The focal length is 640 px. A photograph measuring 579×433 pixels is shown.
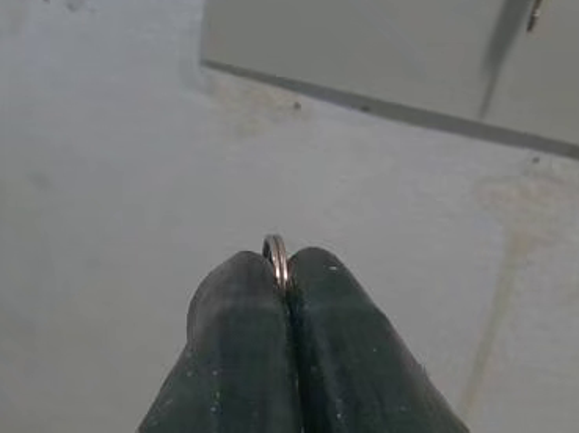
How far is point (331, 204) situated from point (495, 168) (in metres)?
0.12

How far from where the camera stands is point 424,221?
0.44 metres

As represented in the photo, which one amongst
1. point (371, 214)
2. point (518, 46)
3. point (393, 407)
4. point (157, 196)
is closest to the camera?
point (393, 407)

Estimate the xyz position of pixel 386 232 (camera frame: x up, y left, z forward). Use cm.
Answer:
(-1.2, -6.8, 45.6)

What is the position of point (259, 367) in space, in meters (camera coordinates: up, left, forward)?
(-0.016, 0.003, 0.066)

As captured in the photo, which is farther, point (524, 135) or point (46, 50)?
point (46, 50)

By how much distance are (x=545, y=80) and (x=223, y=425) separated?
36.7 cm

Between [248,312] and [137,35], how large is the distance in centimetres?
48.2

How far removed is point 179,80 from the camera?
0.51m

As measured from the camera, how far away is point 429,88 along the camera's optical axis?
16.21 inches

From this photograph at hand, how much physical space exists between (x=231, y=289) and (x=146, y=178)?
1.598 feet

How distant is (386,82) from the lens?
423 millimetres

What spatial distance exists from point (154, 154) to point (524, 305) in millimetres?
312

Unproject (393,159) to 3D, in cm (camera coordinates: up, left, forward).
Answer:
(3.8, -6.9, 43.9)

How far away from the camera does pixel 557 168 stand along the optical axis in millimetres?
392

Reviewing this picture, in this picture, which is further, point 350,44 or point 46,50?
point 46,50

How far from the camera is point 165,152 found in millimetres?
533

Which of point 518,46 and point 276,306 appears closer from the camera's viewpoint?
point 276,306

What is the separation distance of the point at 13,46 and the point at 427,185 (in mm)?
416

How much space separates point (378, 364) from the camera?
2.67 inches

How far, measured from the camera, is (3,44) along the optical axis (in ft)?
1.97

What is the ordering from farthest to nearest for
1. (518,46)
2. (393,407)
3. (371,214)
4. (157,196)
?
(157,196), (371,214), (518,46), (393,407)

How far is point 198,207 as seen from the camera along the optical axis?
0.53 metres
